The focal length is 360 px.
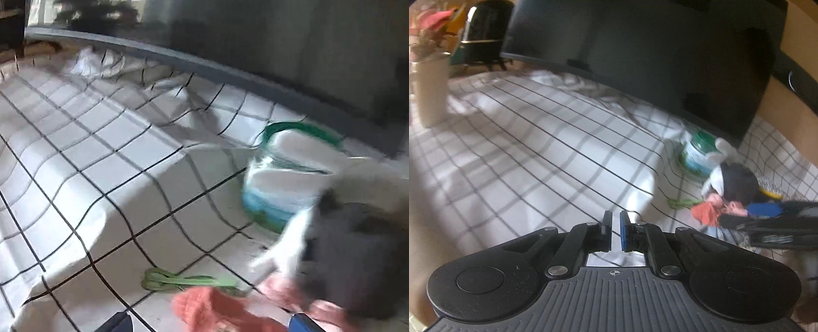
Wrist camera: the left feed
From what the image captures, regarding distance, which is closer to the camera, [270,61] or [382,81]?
[382,81]

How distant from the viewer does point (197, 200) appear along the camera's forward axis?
0.32 meters

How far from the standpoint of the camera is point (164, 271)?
0.27 m

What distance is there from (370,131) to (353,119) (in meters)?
0.02

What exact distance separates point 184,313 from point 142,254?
7.4 centimetres

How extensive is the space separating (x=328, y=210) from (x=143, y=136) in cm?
19.2

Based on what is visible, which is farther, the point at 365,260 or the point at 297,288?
the point at 297,288

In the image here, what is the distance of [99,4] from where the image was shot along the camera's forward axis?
1.604 ft

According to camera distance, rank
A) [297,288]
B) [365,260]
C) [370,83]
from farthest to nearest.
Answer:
1. [370,83]
2. [297,288]
3. [365,260]

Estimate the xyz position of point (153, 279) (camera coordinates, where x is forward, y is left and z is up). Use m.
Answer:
(0.262, 0.039, -0.085)

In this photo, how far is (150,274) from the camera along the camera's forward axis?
0.27 meters

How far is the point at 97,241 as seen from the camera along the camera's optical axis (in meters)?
0.26

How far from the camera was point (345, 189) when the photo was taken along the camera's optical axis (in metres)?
0.25

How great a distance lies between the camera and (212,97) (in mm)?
485

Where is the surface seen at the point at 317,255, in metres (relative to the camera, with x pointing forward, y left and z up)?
(0.212, -0.071, -0.054)

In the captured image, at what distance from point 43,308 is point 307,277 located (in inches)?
7.30

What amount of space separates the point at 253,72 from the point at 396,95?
0.450 ft

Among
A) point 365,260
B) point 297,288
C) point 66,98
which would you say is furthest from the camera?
point 66,98

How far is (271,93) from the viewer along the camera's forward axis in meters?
0.32

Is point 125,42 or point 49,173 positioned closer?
point 49,173

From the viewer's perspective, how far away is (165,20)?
402 mm

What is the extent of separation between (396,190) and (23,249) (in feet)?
1.03

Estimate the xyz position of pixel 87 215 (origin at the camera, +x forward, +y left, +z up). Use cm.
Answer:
(27.4, 9.3, -3.7)
